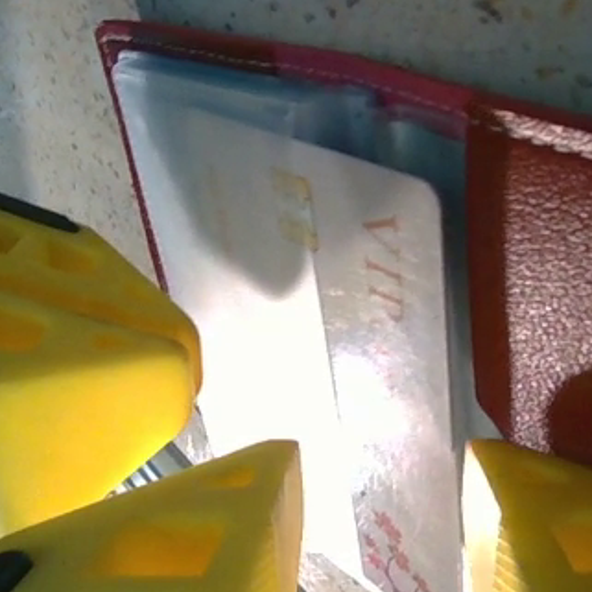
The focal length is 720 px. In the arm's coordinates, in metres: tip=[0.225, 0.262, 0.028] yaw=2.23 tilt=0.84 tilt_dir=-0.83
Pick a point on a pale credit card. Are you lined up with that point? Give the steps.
Pale credit card: at (334, 292)
Going straight down, the gripper lands at: (439, 432)
Offset right in the picture ~ -0.020 m
Offset up in the picture ~ 0.013 m
Picture right, in the arm's axes = (cos(yaw), sin(yaw)) = (cos(2.23), sin(2.23)) = (-0.612, 0.790)
Picture up, in the arm's axes = (-sin(yaw), cos(yaw)) = (-0.790, -0.612)
Move = offset right * picture right + offset up * picture up = -0.020 * (-0.612, 0.790) + 0.013 * (-0.790, -0.612) = (0.002, -0.024) m
Goal = tip + move = (0.225, 0.262) + (0.002, -0.024) = (0.227, 0.238) m
Distance to move = sqrt(0.002**2 + (-0.024)**2) = 0.024 m
Lined up (within 0.02 m)? 0.024 >= 0.02, so no
